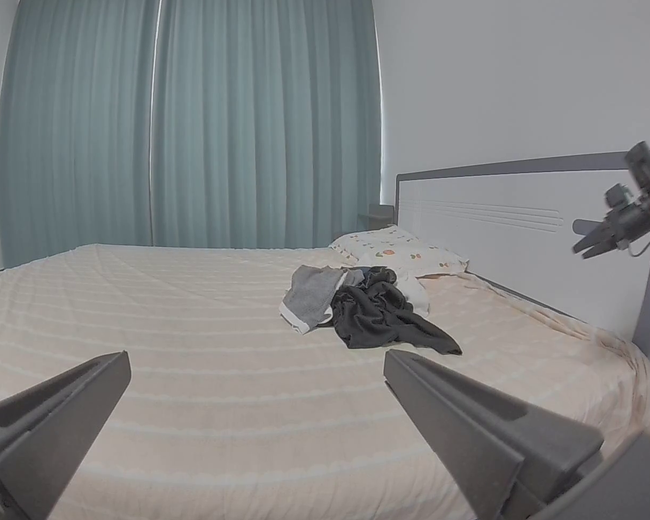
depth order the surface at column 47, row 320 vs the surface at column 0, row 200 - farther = The surface at column 0, row 200.
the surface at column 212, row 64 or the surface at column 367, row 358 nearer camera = The surface at column 367, row 358.
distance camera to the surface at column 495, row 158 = 96 cm.
